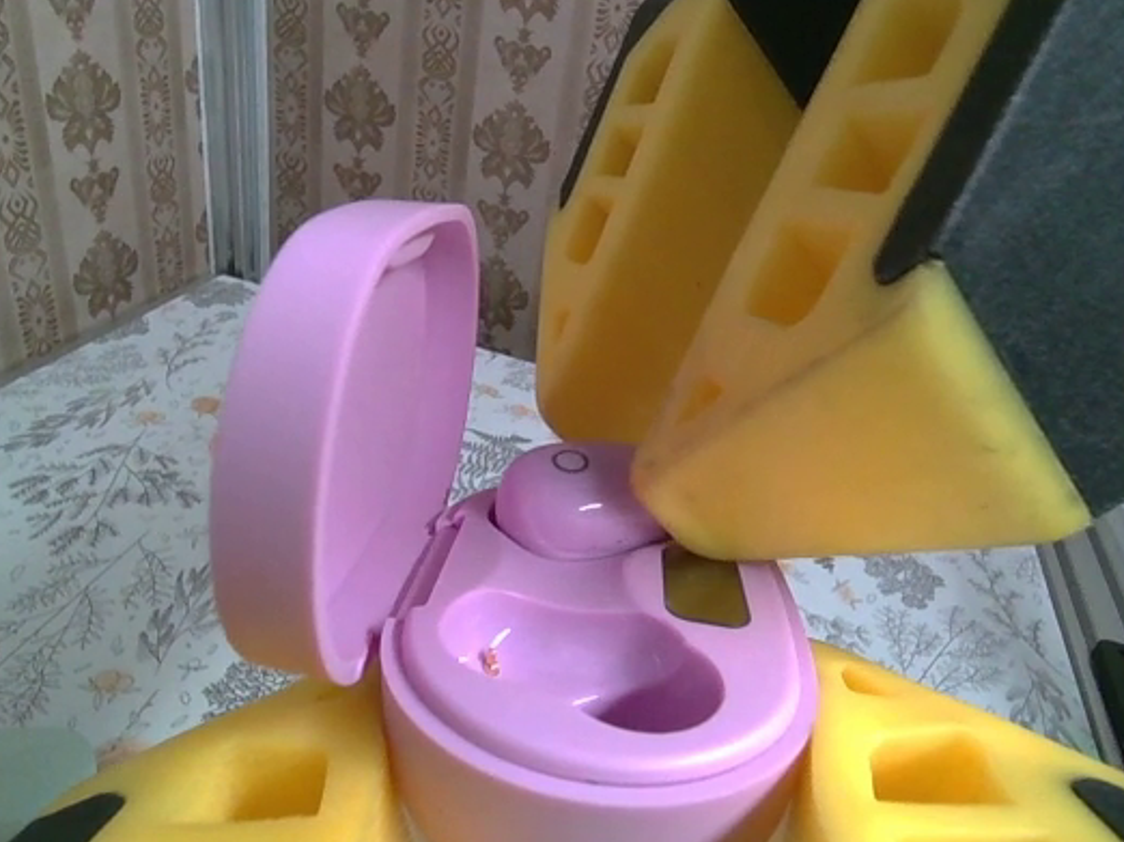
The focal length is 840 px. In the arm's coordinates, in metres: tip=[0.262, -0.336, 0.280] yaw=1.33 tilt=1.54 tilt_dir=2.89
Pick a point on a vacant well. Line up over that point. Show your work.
Vacant well: at (593, 683)
Spot straight below the gripper: (594, 693)
Offset right in the picture ≈ -0.003 m
Offset up in the picture ≈ -0.010 m
Picture right, in the arm's axes = (cos(yaw), sin(yaw)) = (cos(1.33), sin(1.33)) = (0.238, 0.971)
Picture up, in the arm's axes = (-sin(yaw), cos(yaw)) = (-0.971, 0.238)
Move = offset right × picture right + offset up × picture up = -0.003 × (0.238, 0.971) + (-0.010) × (-0.971, 0.238) = (0.009, -0.005) m
Goal = tip + move = (0.262, -0.336) + (0.009, -0.005) = (0.271, -0.341) m
Length of the move = √(0.009² + (-0.005)²) = 0.010 m
Lined up before moving (within 0.02 m)? 0.010 < 0.02, so yes
